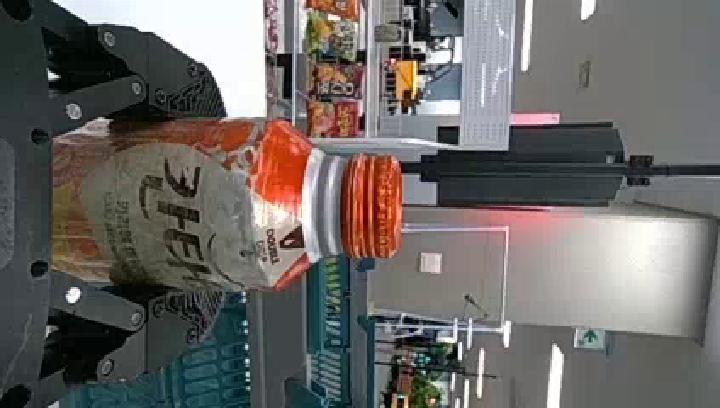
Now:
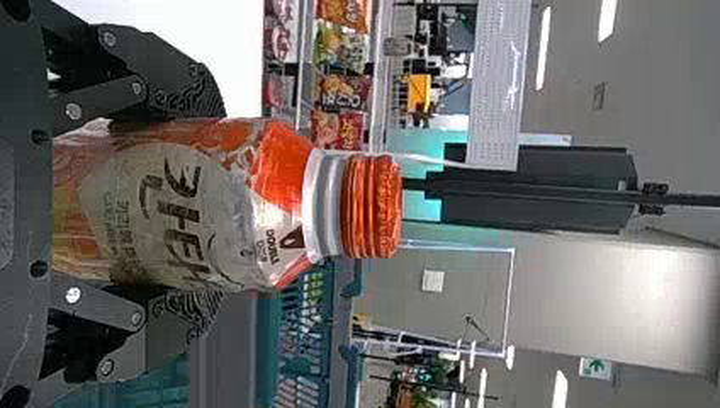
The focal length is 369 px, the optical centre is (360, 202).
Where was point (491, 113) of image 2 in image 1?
[482, 94]
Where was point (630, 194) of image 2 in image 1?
[618, 167]
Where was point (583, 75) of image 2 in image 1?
[567, 54]
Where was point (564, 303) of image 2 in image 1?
[558, 277]
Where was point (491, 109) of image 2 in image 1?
[482, 91]
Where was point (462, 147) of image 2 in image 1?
[455, 129]
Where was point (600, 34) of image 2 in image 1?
[583, 12]
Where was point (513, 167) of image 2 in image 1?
[505, 147]
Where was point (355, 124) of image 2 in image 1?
[350, 112]
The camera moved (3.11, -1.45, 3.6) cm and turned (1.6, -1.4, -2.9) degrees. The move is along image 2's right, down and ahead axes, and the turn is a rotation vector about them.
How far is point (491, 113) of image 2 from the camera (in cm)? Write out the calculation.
Same point in image 1: (482, 94)
Lens distortion: small
Corrected for the turn = (482, 94) rotated by (-1.6, 1.4, 2.9) degrees = (496, 111)
Disparity in x = 496 - 491 = 5 px, too small to triangulate
Estimated depth ≈ 142.7 cm
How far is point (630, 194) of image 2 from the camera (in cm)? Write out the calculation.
Same point in image 1: (618, 167)
Lens distortion: small
Corrected for the turn = (618, 167) rotated by (-1.6, 1.4, 2.9) degrees = (632, 190)
Disparity in y = 190 - 194 = -4 px, too small to triangulate
Estimated depth ≈ 131.0 cm
